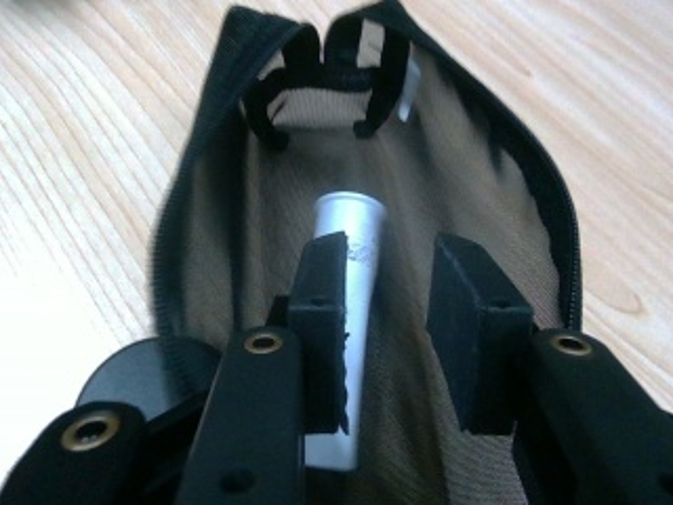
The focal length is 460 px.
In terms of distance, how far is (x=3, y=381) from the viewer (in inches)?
5.86

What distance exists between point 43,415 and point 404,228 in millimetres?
142

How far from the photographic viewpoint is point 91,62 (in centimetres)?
21.2

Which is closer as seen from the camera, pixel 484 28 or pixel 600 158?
pixel 600 158

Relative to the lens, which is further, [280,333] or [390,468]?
[390,468]

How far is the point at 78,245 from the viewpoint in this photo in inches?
6.76

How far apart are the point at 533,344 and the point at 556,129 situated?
7.24 inches

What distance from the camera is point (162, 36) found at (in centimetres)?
22.4

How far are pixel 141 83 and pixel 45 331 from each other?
0.386 feet

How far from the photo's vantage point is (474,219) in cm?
19.1

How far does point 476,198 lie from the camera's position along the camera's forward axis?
0.197 metres

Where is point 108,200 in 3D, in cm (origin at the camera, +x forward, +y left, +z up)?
(18.1, 9.0, 2.0)

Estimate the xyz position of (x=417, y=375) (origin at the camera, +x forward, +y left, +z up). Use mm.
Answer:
(160, -28, -43)

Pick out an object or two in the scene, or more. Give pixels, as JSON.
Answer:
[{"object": "silver tube", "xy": [352, 243]}]

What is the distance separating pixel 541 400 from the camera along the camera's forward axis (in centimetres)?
6.3

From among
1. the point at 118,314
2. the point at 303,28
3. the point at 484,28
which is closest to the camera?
the point at 303,28

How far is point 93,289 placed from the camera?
0.541ft
